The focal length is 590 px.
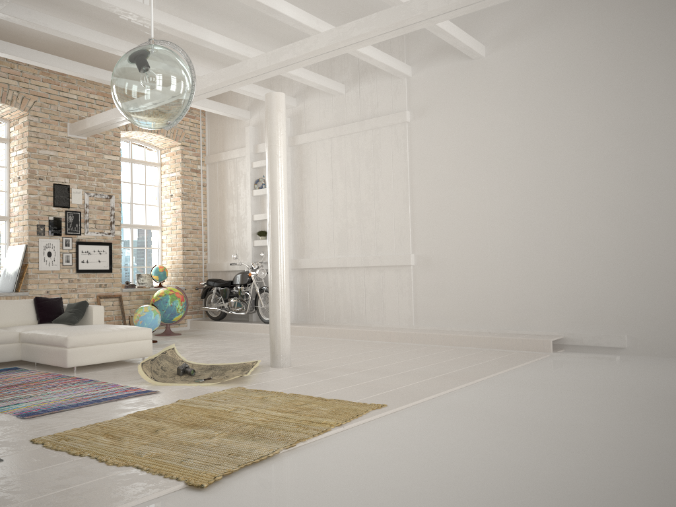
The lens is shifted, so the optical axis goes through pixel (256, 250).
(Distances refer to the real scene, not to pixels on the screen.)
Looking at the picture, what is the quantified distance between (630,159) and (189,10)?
6050 millimetres

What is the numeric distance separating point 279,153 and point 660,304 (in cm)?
484

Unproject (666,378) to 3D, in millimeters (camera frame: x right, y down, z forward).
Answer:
(3872, 1211, 5565)

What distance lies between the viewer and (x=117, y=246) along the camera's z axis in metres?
10.6

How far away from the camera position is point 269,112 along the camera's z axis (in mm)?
6680

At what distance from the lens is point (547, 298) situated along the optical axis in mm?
7797

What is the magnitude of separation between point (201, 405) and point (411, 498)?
88.8 inches

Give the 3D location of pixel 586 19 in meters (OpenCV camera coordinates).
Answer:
(4.23, -2.96, 7.55)

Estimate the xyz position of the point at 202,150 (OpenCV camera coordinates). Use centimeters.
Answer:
(-112, -207, 1225)

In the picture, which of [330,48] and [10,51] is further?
[10,51]

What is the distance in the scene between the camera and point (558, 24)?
7.78 meters

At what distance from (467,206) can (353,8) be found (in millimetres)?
3261

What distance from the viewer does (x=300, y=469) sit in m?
3.15

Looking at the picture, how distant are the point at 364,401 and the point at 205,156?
842cm

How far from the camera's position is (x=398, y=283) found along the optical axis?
9.26 metres

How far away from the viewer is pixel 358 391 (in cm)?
513

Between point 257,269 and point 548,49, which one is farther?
point 257,269

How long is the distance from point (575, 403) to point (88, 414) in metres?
3.75

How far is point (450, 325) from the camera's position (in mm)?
8694

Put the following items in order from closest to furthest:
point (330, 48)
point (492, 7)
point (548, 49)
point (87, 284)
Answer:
point (330, 48), point (548, 49), point (492, 7), point (87, 284)

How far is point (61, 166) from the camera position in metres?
9.85

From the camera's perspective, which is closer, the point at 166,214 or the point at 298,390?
the point at 298,390

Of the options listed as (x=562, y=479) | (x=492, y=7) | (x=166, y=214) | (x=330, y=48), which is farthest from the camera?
(x=166, y=214)
